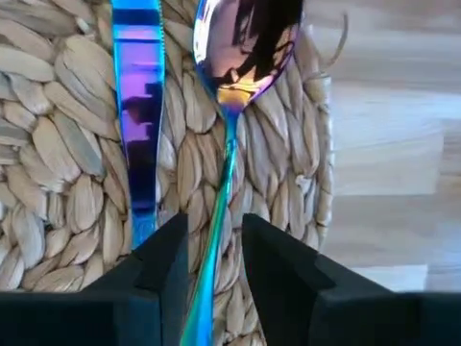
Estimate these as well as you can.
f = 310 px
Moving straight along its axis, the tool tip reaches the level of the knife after 43 mm.
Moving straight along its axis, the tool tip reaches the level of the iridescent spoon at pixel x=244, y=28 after 43 mm.
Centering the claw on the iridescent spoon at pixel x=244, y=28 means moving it 12 mm to the right and 66 mm up.
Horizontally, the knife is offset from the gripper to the left.
